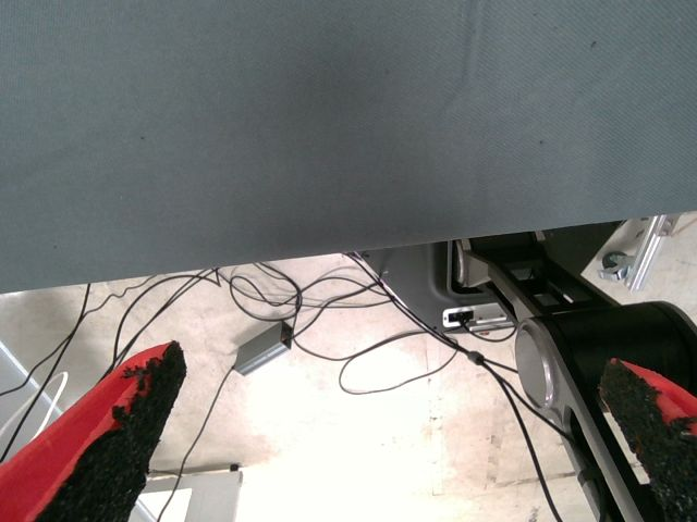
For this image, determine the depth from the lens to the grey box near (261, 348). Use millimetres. The depth is 1363 millimeters.
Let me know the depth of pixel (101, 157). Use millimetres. It's 164 millimeters away.
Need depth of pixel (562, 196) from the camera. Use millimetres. Its depth is about 189 millimeters.
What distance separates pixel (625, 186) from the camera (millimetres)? Pixel (625, 186) sits about 188 millimeters away.
